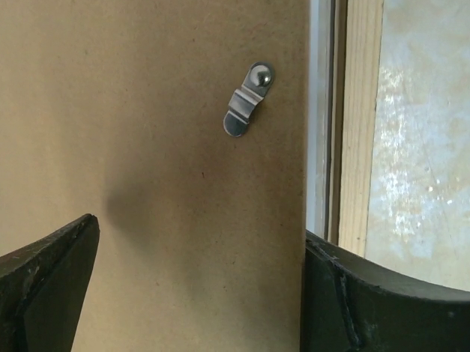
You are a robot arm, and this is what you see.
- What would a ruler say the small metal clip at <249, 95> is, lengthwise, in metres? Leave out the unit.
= 0.024
